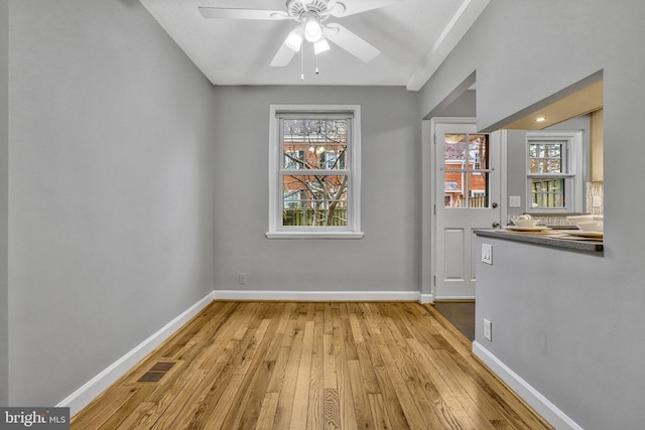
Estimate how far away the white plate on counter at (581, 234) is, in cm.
161.9
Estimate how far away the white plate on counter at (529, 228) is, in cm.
210.7
